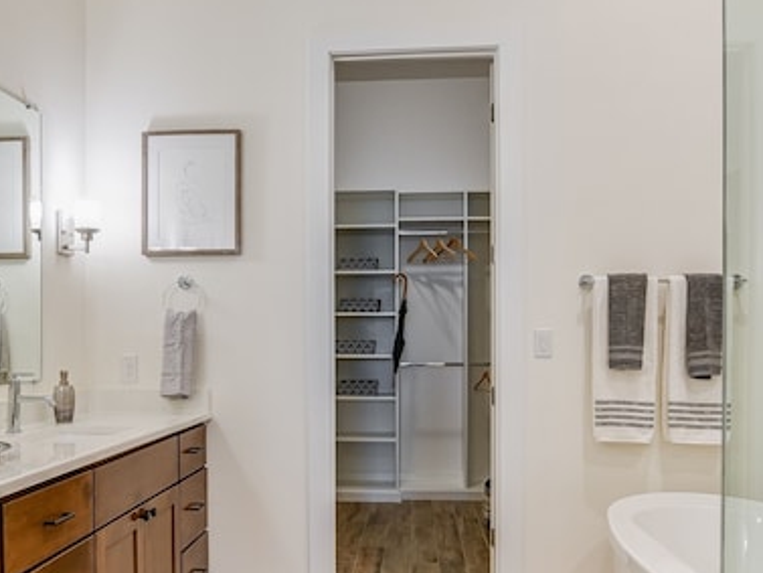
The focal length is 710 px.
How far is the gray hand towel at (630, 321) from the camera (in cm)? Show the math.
Edges: (628, 273), (623, 370)
Physical span ≈ 37.8 cm
Span in pixels = sqrt((628 - 623)^2 + (370 - 273)^2) = 97 px
Depth = focal length * physical span / span in pixels = 710 * 37.8 / 97 = 276.7 cm
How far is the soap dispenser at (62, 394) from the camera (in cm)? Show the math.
Edges: (63, 369), (63, 424)
Physical span ≈ 20.2 cm
Span in pixels = 424 - 369 = 55 px
Depth = focal length * physical span / span in pixels = 710 * 20.2 / 55 = 260.8 cm
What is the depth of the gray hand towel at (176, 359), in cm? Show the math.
Edges: (181, 310), (176, 398)
Physical span ≈ 35.9 cm
Span in pixels = sqrt((181 - 176)^2 + (398 - 310)^2) = 88 px
Depth = focal length * physical span / span in pixels = 710 * 35.9 / 88 = 289.6 cm
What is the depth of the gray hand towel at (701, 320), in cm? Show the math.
Edges: (704, 273), (704, 379)
Physical span ≈ 40.8 cm
Span in pixels = 379 - 273 = 106 px
Depth = focal length * physical span / span in pixels = 710 * 40.8 / 106 = 273.3 cm
